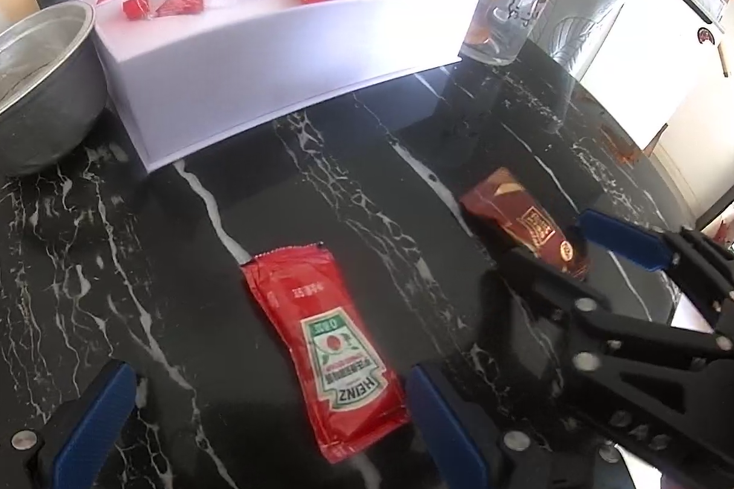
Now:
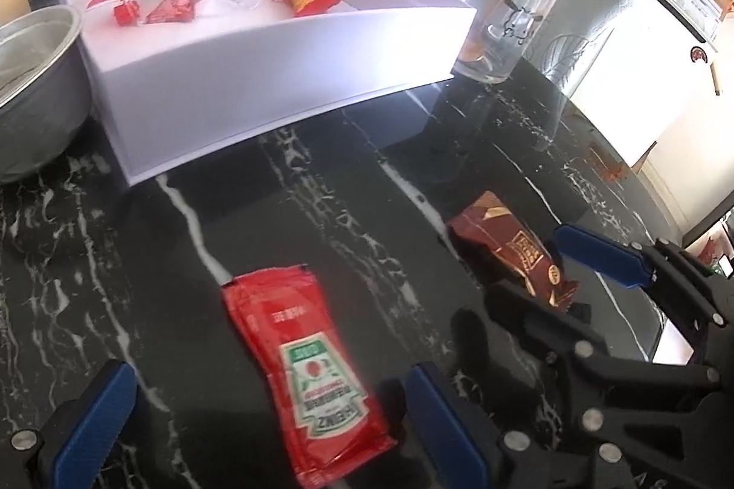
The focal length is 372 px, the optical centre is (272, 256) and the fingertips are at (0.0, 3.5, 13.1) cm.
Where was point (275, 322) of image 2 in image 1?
[294, 298]
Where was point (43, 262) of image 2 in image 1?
[64, 249]
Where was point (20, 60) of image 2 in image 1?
[34, 56]
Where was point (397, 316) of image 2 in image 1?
[413, 291]
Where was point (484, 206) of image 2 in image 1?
[495, 183]
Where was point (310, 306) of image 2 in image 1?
[328, 282]
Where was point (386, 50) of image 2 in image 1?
[393, 34]
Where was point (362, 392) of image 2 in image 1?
[381, 365]
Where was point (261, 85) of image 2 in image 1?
[272, 71]
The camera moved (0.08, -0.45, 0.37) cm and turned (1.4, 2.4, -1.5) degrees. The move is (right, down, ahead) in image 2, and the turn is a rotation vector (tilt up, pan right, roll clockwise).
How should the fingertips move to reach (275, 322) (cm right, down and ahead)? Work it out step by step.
Match in image 1: (294, 298)
Lens distortion: too large to triangulate
Estimated depth ≈ 12.0 cm
Right of the camera = (x - centre x) * depth / focal length = (275 - 272) * 12.0 / 372 = 0.1 cm
Down from the camera = (y - centre y) * depth / focal length = (322 - 256) * 12.0 / 372 = 2.1 cm
Offset = (right, down, depth) - fingertips = (0.1, 2.1, 12.0) - (0.0, 3.5, 13.1) = (0.1, -1.4, -1.1) cm
Between the fingers? maybe
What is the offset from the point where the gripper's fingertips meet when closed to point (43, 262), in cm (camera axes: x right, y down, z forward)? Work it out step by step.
Match in image 1: (64, 249)
Lens distortion: too large to triangulate
Estimated depth ≈ 13.3 cm
Right of the camera ≈ -9.5 cm
Down from the camera ≈ 0.3 cm
Offset = (right, down, depth) - fingertips = (-9.5, 0.3, 13.3) - (0.0, 3.5, 13.1) = (-9.5, -3.2, 0.2) cm
Between the fingers? no
